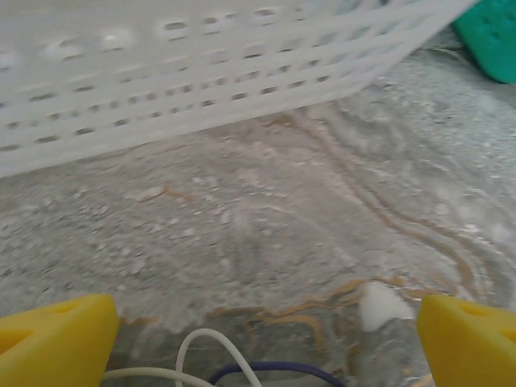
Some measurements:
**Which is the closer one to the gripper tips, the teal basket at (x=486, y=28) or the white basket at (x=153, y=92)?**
the white basket

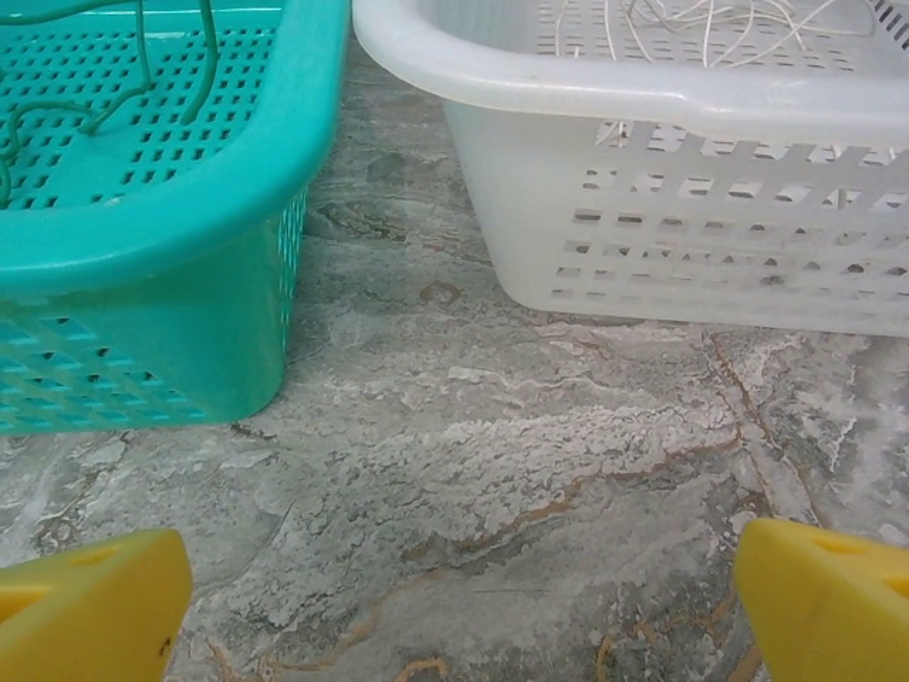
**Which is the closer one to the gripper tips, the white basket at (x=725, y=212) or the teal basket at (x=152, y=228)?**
the teal basket

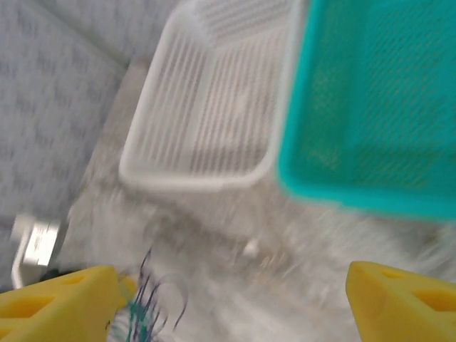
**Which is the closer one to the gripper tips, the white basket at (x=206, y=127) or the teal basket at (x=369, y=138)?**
the teal basket

